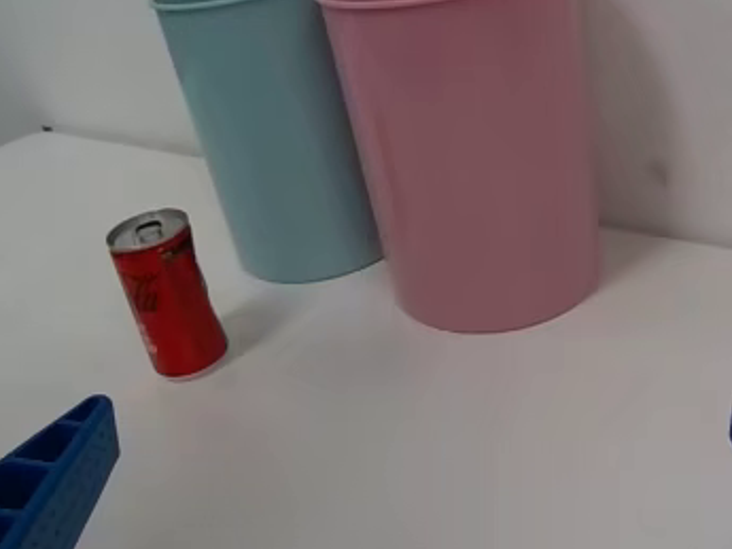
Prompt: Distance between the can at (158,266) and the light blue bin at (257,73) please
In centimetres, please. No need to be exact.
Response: Roughly 14 centimetres

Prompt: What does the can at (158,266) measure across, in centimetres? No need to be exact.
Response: Roughly 5 centimetres

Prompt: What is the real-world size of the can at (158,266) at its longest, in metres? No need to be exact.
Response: Roughly 0.11 metres

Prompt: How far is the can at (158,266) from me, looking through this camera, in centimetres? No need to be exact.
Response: Roughly 51 centimetres

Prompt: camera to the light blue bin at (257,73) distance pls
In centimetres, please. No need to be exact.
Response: Roughly 56 centimetres

